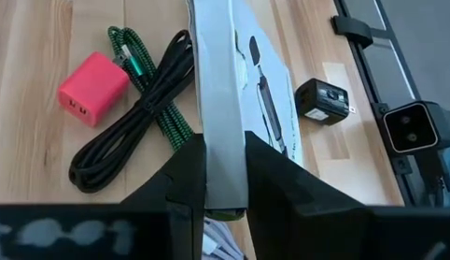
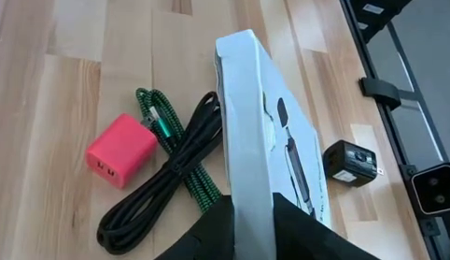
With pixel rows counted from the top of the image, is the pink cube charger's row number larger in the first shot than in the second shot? no
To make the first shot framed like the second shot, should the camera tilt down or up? up
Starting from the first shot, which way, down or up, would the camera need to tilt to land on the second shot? up
